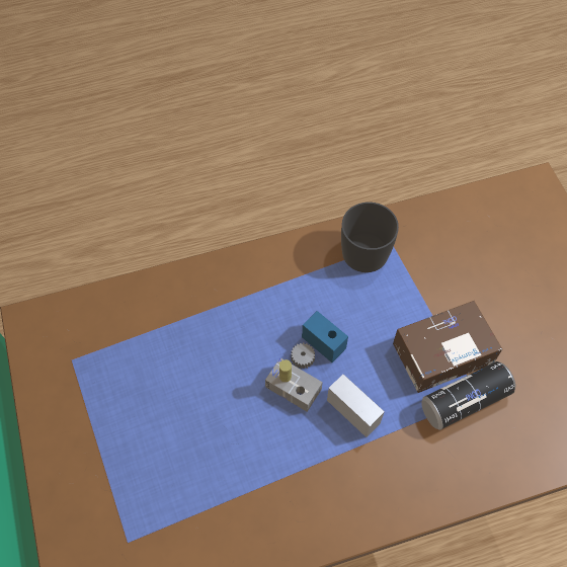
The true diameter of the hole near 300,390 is 0.014 m.
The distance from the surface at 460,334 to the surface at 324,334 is 0.204 m.
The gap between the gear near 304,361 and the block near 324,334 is 0.006 m.
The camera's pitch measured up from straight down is 29°.
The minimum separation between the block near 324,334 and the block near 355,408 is 0.041 m.
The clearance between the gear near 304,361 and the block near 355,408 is 0.056 m.
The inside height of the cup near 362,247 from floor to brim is 0.081 m.
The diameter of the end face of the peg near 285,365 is 0.018 m.
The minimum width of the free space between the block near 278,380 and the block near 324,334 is 0.046 m.
